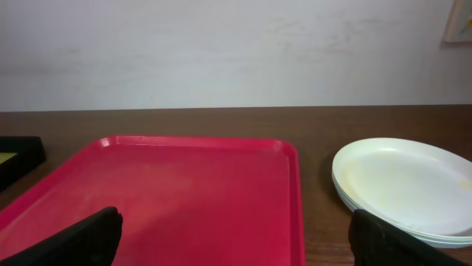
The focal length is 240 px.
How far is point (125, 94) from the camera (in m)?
0.664
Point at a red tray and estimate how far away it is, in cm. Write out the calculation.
Pixel: (184, 199)
Edge pixels: (14, 200), (300, 200)
Span in pixels = 300 - 14 = 286 px
Real span: about 41.0 cm
Depth = focal length * real span / span in pixels = 240 * 41.0 / 286 = 34.4 cm
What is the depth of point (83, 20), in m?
0.582
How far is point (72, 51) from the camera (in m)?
0.623
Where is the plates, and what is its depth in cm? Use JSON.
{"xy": [405, 184], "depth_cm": 33.2}
